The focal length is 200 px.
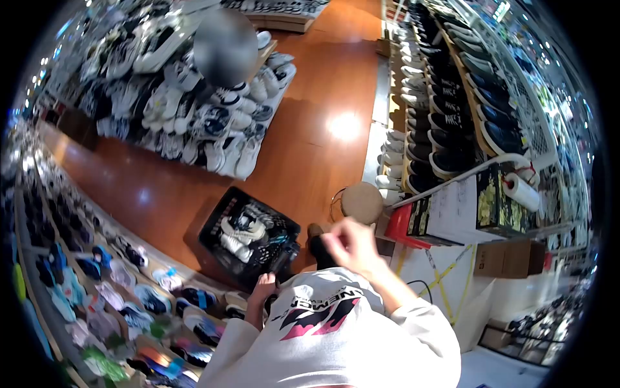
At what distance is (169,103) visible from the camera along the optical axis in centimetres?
66.5

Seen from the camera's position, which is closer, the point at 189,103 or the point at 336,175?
the point at 189,103

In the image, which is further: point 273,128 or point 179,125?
point 273,128

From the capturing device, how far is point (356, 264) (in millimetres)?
310

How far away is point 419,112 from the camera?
1022mm

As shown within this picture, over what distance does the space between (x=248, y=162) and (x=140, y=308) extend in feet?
3.24

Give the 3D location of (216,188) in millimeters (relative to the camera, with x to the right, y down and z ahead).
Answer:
(-676, -31, 1444)

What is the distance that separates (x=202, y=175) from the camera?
1.46 metres

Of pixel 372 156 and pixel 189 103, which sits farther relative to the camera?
pixel 372 156

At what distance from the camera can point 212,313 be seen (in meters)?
0.85

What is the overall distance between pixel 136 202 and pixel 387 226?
2439mm

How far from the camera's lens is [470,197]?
0.55 metres

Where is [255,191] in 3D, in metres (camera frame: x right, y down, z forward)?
(-0.339, -0.012, 1.368)

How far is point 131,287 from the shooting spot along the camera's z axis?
63.6cm

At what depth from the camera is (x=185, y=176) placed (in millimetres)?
1534

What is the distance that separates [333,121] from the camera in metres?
1.51

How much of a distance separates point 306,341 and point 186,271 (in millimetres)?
1150

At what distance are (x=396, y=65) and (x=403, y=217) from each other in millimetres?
1530

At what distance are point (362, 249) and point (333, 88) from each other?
1.64 metres

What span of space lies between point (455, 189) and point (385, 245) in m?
0.83

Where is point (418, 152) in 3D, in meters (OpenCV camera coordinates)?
(0.650, -0.228, 0.969)
